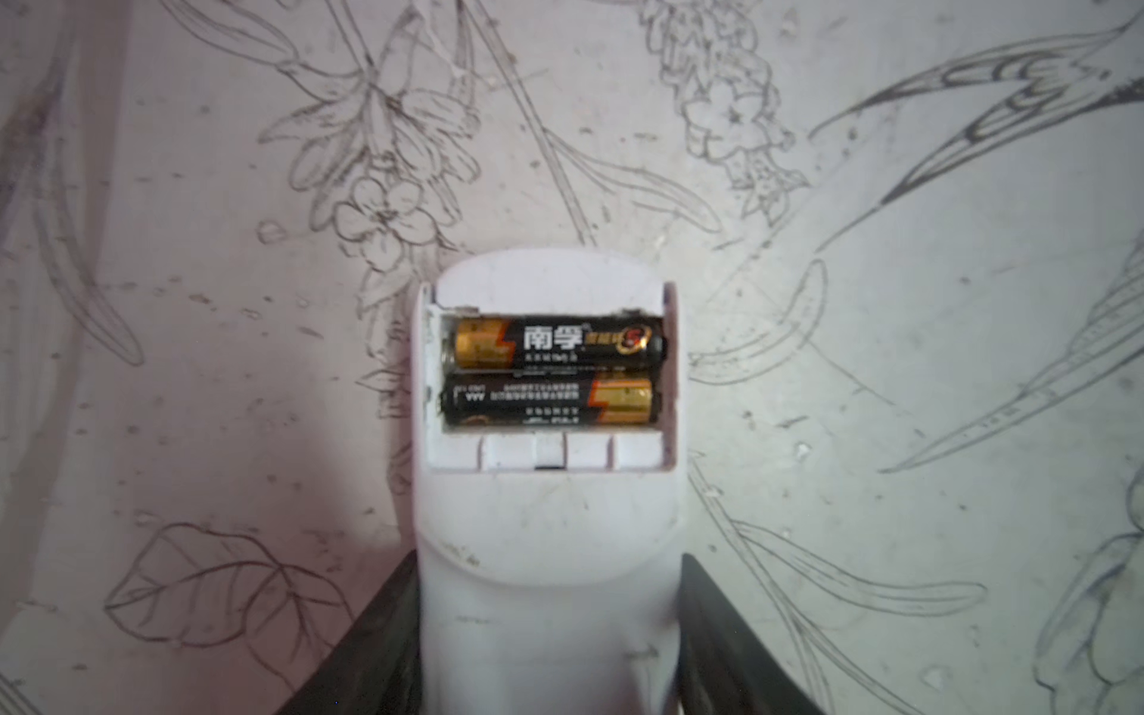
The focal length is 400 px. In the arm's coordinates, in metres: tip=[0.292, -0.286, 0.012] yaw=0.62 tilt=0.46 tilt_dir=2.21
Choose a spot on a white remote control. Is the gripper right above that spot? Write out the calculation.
White remote control: pixel (544, 495)
Spot straight below the gripper: (546, 581)
Offset right in the picture: about 0.000 m
Offset up in the picture: about 0.024 m
Picture right, in the arm's axes = (cos(yaw), sin(yaw)) = (cos(0.62), sin(0.62)) = (0.814, 0.581)
Picture up, in the arm's axes = (-sin(yaw), cos(yaw)) = (-0.581, 0.814)
Move = offset right * picture right + offset up * picture up = 0.000 * (0.814, 0.581) + 0.024 * (-0.581, 0.814) = (-0.014, 0.020) m
Goal = tip + move = (0.292, -0.286) + (-0.014, 0.020) = (0.278, -0.266) m
Length of the move = sqrt((-0.014)^2 + 0.020^2) = 0.024 m
Lined up (within 0.02 m)? 0.024 >= 0.02, so no
